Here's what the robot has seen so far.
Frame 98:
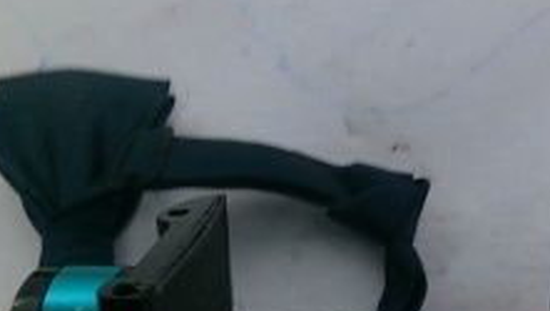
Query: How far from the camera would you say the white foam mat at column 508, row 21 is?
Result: ~154 mm
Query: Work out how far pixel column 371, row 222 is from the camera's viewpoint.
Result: ~126 mm
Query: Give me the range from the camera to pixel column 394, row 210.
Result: ~118 mm
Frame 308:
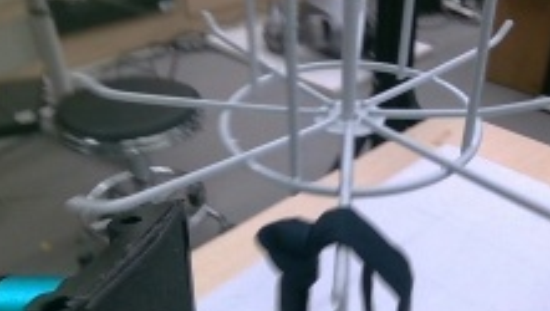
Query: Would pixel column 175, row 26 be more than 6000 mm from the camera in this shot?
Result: no
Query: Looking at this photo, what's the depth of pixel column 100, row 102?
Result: ~1240 mm
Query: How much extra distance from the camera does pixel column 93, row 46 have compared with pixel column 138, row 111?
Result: ~1395 mm
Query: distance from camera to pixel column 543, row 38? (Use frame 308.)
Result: ~1968 mm
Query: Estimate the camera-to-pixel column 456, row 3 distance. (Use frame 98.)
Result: ~160 mm
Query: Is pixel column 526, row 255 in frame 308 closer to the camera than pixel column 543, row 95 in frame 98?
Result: no
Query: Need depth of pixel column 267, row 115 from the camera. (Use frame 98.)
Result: ~160 mm
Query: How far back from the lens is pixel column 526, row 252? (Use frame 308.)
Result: ~427 mm
